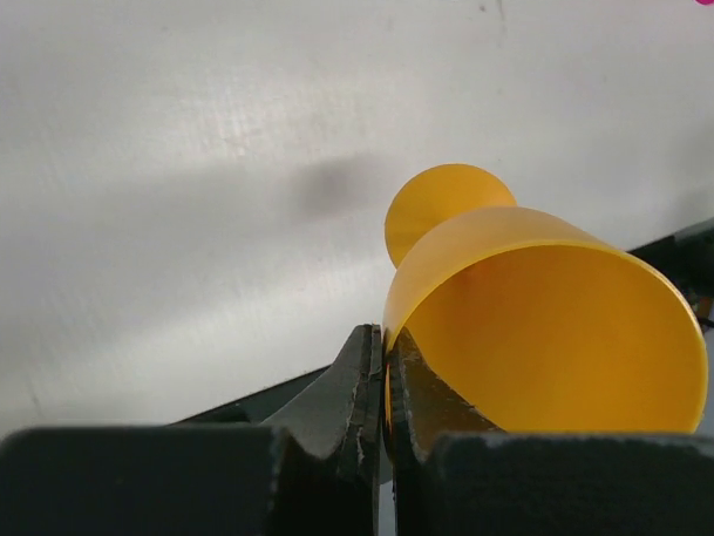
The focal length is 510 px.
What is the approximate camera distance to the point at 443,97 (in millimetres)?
374

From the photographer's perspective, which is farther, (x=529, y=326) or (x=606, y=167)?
(x=606, y=167)

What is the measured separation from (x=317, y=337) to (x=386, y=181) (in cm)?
12.6

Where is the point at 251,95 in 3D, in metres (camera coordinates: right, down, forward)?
(-0.065, -0.107, 0.321)

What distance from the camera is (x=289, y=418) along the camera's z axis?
3.17 inches

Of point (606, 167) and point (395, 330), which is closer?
point (395, 330)

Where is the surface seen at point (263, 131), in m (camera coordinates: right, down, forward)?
(-0.059, -0.087, 0.330)

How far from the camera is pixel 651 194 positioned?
0.494m

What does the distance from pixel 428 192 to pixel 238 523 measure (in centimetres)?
25.6

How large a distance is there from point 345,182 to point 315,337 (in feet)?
0.378

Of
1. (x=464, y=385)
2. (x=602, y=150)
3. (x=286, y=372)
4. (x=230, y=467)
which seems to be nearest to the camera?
(x=230, y=467)

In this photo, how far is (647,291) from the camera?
134mm

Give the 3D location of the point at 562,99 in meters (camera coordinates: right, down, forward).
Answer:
(0.174, -0.143, 0.419)

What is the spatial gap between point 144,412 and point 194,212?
13.6 cm

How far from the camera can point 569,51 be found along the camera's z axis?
41.1cm

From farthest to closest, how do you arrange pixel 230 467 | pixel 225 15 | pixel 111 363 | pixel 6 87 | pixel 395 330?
pixel 111 363, pixel 225 15, pixel 6 87, pixel 395 330, pixel 230 467

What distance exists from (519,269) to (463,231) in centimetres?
4.8

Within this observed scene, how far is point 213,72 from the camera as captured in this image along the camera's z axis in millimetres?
310

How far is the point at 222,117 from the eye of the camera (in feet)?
1.043

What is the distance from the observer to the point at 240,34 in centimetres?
31.1

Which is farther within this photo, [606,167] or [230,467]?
[606,167]

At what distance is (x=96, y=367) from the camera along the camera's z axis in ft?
1.064

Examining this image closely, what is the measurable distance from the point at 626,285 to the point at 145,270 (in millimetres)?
275
